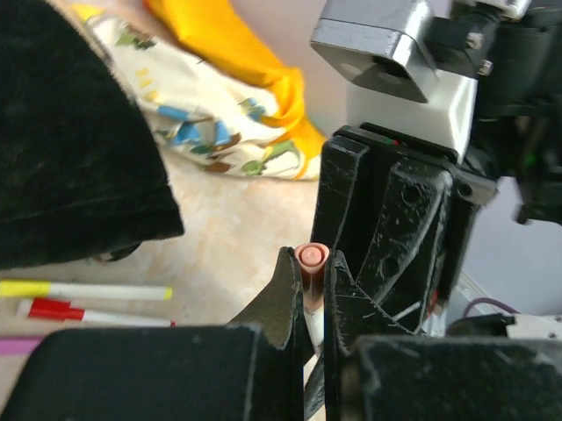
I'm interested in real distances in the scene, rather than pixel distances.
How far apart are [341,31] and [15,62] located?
0.536 ft

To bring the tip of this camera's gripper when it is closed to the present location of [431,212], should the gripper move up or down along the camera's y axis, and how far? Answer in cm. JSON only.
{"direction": "up", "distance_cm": 1.8}

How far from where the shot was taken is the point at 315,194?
567 mm

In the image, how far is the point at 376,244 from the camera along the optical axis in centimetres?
16.9

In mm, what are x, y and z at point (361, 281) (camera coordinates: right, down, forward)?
(38, 33, 174)

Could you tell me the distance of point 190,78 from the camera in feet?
1.41

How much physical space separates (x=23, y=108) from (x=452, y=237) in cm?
21.9

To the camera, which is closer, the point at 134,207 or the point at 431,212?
the point at 431,212

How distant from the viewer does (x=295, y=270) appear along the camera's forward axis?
118 millimetres

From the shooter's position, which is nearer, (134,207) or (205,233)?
(134,207)

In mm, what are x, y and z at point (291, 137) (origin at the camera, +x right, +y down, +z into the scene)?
(15, -97, 503)

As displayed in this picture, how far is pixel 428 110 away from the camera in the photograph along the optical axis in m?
0.15

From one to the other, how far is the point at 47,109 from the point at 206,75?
0.823 feet

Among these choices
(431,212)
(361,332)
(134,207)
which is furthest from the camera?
(134,207)

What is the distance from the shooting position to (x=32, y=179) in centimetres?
20.9

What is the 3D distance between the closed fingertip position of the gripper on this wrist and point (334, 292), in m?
0.05

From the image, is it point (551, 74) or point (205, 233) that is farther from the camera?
point (205, 233)

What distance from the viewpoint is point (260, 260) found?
0.44m

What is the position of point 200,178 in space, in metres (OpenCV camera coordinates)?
(-0.092, -0.037, 0.452)

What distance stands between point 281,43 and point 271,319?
611mm

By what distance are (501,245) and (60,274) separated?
63.2cm

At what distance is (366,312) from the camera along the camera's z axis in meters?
0.08

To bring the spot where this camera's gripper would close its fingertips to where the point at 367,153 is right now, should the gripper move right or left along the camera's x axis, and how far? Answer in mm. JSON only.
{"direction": "right", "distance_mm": 25}

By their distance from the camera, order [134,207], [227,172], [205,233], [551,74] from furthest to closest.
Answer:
[227,172]
[205,233]
[134,207]
[551,74]

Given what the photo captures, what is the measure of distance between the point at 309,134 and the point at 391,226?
41.9cm

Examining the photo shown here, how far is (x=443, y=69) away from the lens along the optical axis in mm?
137

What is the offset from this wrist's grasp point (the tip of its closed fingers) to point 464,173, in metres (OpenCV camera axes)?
(0.065, -0.035, 0.008)
